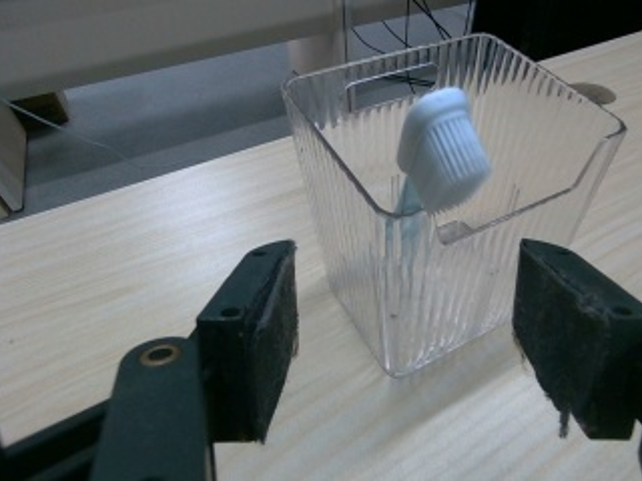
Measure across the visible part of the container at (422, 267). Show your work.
Actual size ~ 13.9 cm
Edges: (437, 45), (506, 324)
Apparent size = sqrt((506 - 437)**2 + (324 - 45)**2) = 287 px
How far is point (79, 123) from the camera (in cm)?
178.5
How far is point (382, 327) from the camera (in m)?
0.179
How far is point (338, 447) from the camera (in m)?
0.179
